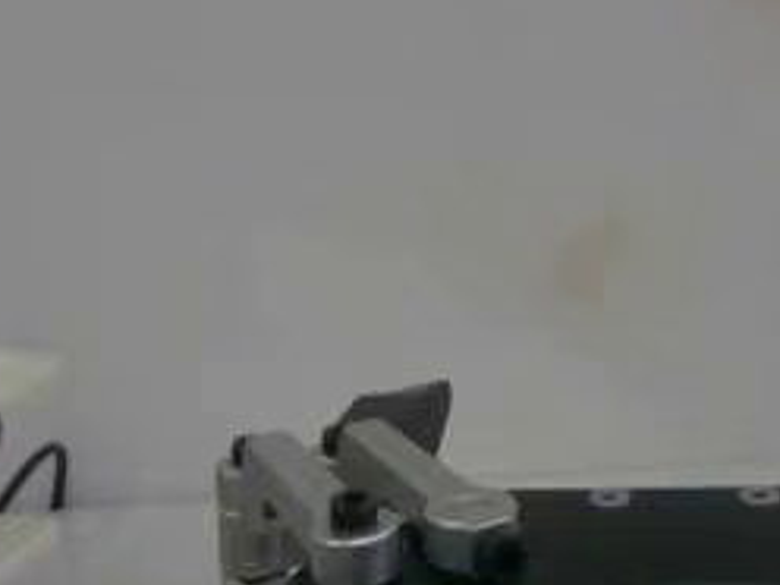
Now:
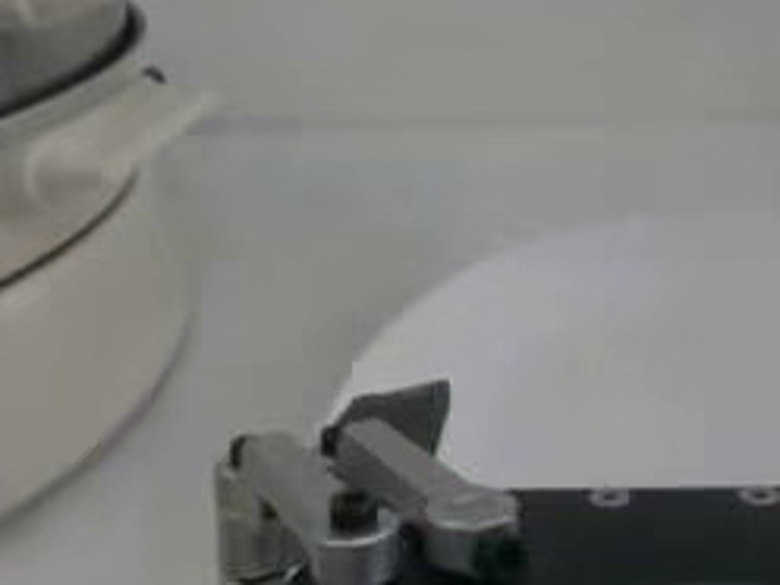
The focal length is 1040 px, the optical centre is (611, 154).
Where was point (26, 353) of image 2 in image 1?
out of view
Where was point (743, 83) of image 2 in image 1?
[679, 428]
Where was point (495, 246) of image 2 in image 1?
out of view
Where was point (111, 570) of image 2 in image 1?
out of view
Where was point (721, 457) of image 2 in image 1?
out of view
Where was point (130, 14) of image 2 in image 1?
out of view
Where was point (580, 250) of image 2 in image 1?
out of view
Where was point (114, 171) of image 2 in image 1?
out of view
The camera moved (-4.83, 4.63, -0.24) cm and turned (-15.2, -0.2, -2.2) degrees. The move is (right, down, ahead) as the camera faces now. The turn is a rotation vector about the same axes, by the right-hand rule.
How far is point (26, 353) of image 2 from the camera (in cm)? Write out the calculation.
Match in image 1: out of view, so can't triangulate
Estimated depth ≈ 36.7 cm
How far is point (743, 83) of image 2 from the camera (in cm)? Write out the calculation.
Match in image 1: (679, 428)
Lens distortion: small
Without the rotation = (679, 428) rotated by (15.2, 0.2, 2.2) degrees = (675, 148)
Disparity in x = 675 - 743 = -68 px
Pixels from centre = 675 - 611 = 64 px
Depth = (focal length × move right - pixels from centre × move ahead) / disparity = (1040 × (-4.83) - 64 × (-0.24)) / (-68) = (-5023.2 - (-15.36)) / (-68) = -5007.84 / (-68) = 73.6 cm
